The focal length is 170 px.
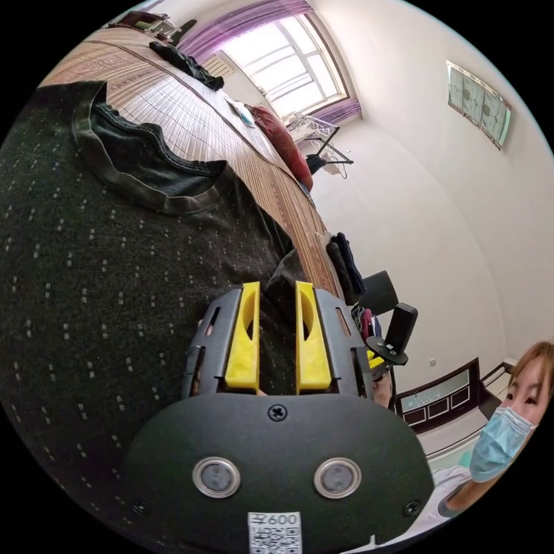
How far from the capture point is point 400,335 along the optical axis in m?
0.257

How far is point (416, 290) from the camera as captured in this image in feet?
6.160

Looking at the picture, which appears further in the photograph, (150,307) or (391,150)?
(391,150)

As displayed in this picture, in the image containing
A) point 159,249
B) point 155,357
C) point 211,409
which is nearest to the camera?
point 211,409

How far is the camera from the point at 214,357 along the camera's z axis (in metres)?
0.068

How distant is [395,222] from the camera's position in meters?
2.156

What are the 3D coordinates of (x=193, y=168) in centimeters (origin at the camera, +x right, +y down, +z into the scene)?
(-10.1, -13.3, 17.1)

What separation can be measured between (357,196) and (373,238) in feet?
2.603

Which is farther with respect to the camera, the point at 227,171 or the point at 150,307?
the point at 227,171

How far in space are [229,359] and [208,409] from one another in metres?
0.026

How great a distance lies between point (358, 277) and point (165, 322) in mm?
569

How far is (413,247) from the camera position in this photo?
6.477ft

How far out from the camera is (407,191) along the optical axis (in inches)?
81.70

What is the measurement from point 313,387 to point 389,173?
3426 millimetres

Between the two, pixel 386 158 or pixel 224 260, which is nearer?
pixel 224 260

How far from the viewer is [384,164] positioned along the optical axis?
2.306 m

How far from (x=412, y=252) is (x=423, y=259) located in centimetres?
19.7

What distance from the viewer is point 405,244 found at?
2048mm

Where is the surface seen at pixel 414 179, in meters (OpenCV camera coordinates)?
(2.263, -1.626, 2.013)

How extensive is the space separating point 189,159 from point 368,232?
272.2 centimetres

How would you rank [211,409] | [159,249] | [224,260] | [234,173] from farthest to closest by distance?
[234,173] → [224,260] → [159,249] → [211,409]

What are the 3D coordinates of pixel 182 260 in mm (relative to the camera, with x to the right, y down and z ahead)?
(-76, -14, 126)

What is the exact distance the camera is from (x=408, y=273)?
1976 millimetres
